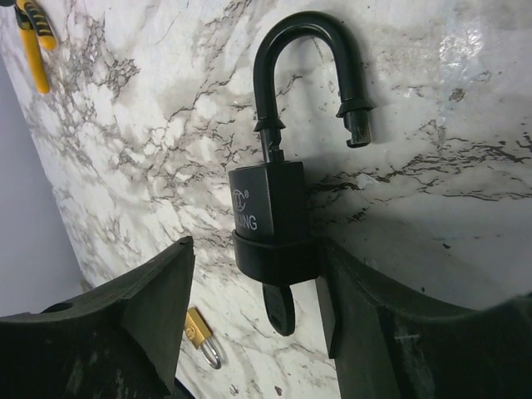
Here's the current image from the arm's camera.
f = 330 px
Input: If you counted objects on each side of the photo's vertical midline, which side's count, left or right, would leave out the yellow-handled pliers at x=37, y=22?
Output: right
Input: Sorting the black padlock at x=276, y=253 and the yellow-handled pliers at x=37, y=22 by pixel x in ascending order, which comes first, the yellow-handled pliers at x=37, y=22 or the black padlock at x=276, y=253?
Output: the yellow-handled pliers
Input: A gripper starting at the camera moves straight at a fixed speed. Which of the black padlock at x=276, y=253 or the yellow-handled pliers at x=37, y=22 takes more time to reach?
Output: the yellow-handled pliers
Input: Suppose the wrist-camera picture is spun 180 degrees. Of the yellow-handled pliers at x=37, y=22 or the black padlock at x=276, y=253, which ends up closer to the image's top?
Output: the black padlock
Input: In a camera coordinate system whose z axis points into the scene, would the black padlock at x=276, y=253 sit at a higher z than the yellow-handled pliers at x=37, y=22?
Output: no
